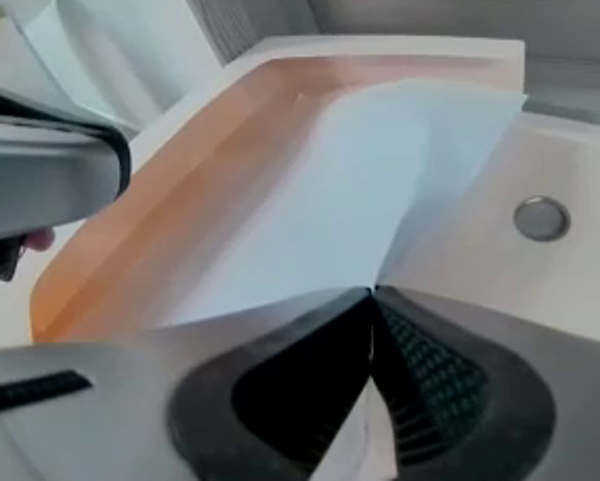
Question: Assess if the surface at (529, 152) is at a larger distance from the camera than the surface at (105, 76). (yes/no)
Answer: No

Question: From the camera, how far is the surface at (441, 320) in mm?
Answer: 89

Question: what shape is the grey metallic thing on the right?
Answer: Round, like a disc.

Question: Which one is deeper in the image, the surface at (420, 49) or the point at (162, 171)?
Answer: point at (162, 171)

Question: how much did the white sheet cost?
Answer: Can't tell from the photo.

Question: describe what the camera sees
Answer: A gripper with dark-lined fingers holds the edge of a white sheet that lies partly over an orange-tinted, tray-like surface with a pale rim.

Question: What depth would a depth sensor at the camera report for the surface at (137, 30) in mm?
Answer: 627

